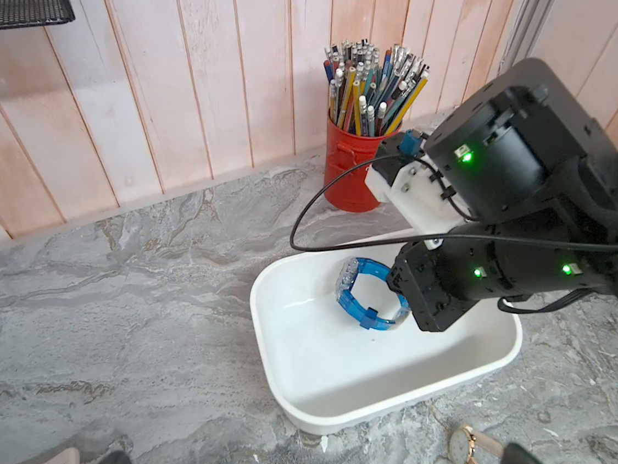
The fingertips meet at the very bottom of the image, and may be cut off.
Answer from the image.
Q1. How much reach is still needed along the approach axis to get level with the beige watch located at 477,451? Tell me briefly.
A1. Approx. 16.0 centimeters.

Q2. Does the beige watch located at 477,451 lie on the left-hand or right-hand side of the gripper? Tell me briefly.
A2. Pretty sure it's right.

